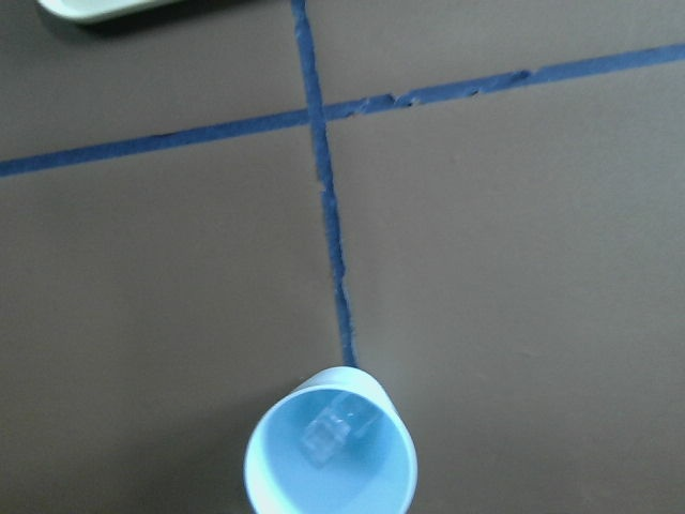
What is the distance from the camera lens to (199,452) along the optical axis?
0.312 meters

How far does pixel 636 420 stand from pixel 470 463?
102 millimetres

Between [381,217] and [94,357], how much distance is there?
0.203 m

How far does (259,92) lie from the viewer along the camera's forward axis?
30.8cm

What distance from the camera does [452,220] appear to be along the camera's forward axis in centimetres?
30.2

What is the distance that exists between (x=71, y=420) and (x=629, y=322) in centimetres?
35.3

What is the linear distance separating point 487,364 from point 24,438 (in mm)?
300

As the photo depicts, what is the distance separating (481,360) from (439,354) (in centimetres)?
2.5

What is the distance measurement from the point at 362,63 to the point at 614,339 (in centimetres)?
22.7

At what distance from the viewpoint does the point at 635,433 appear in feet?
0.973

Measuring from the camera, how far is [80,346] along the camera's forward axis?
31.6cm

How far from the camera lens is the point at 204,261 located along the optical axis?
311 millimetres

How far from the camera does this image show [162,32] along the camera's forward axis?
1.018 ft

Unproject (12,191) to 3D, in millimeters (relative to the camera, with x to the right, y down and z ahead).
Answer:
(-213, -41, 317)

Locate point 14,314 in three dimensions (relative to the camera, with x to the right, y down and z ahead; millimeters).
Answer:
(-213, 38, 318)

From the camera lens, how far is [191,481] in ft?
1.026

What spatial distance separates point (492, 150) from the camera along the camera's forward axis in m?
0.300

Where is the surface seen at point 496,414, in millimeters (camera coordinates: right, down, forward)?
(93, 97, 301)

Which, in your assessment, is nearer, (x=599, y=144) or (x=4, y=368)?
(x=599, y=144)
